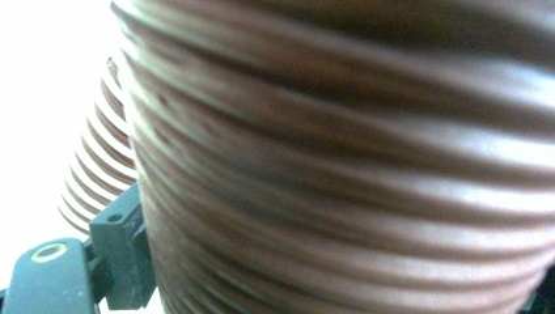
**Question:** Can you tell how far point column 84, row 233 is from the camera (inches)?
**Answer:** 8.3 in.

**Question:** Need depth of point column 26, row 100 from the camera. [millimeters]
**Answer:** 260 mm.

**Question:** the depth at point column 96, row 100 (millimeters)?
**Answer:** 163 mm.

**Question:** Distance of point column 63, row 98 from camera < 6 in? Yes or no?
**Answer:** No.

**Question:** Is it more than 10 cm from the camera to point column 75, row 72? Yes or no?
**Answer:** Yes.

